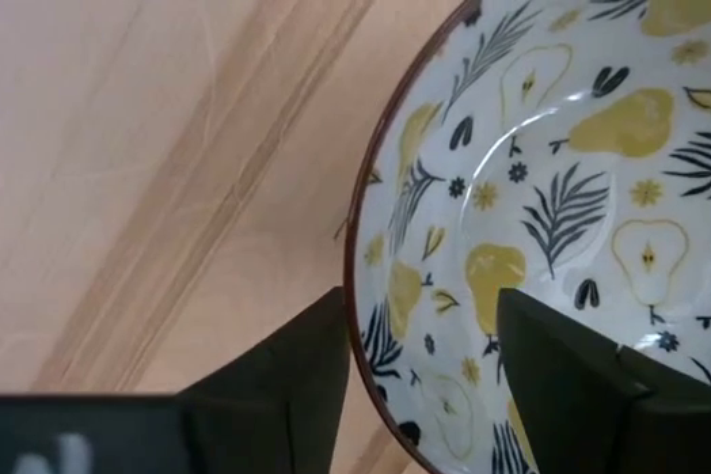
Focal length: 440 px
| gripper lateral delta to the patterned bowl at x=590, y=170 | 1.8 in right |
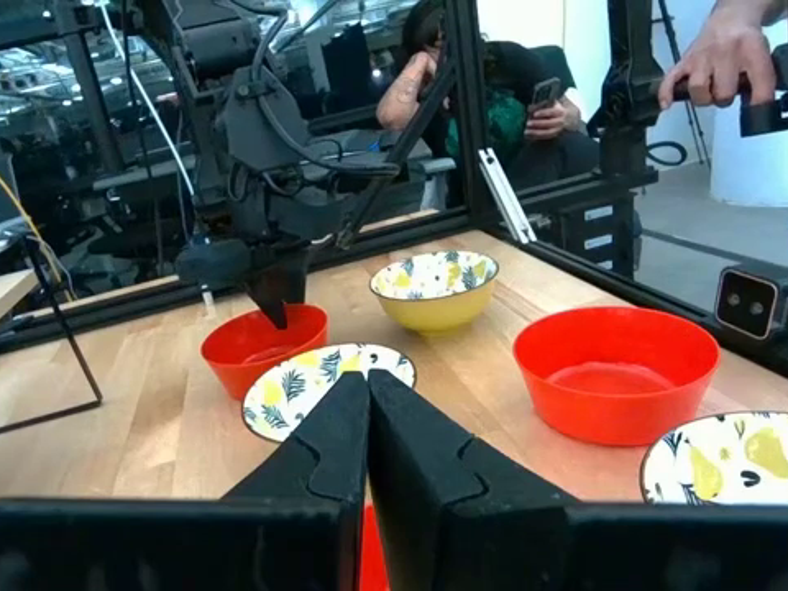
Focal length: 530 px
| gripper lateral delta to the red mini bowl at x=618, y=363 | 8.4 in right |
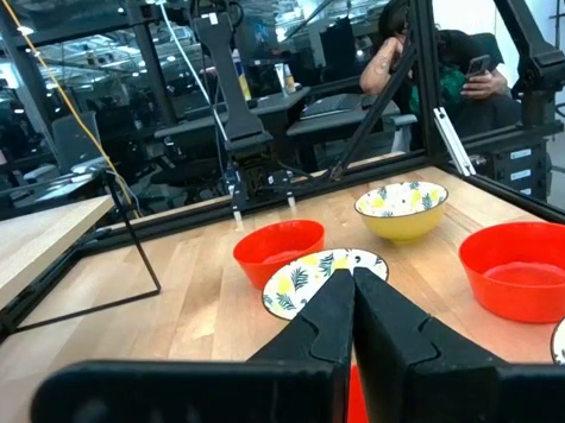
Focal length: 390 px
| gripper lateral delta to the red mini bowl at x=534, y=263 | 8.4 in right |
